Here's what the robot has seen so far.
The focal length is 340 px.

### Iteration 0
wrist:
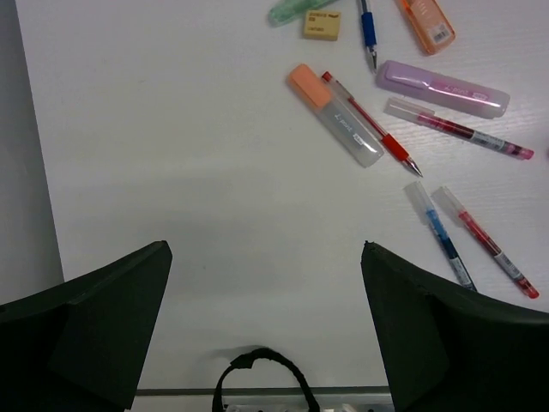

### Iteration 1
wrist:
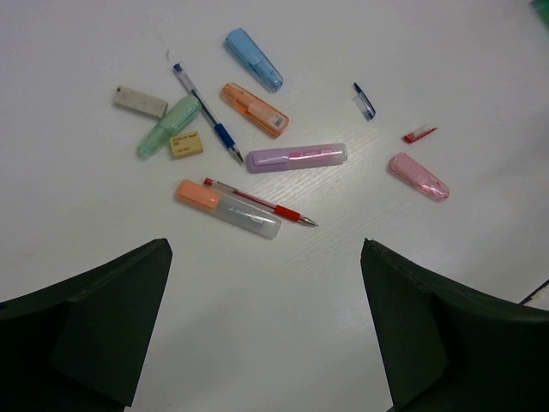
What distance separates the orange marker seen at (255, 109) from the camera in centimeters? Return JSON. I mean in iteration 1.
{"value_cm": 38.4}

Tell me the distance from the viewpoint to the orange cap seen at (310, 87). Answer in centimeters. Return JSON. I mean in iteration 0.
{"value_cm": 31.5}

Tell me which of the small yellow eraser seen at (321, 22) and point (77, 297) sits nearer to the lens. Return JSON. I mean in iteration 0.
{"value": "point (77, 297)"}

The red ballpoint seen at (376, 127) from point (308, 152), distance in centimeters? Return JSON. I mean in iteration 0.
{"value_cm": 7.0}

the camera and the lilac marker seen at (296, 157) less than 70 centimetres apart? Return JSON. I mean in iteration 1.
{"value": true}

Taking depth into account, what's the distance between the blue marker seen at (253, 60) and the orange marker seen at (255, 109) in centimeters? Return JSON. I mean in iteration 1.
{"value_cm": 6.0}

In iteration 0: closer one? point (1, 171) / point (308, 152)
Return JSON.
{"value": "point (308, 152)"}

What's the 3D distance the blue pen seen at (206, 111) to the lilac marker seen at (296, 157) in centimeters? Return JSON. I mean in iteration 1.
{"value_cm": 11.4}

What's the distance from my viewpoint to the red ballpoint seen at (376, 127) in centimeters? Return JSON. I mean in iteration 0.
{"value_cm": 32.3}

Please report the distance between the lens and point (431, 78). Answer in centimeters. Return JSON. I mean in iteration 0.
{"value_cm": 30.4}

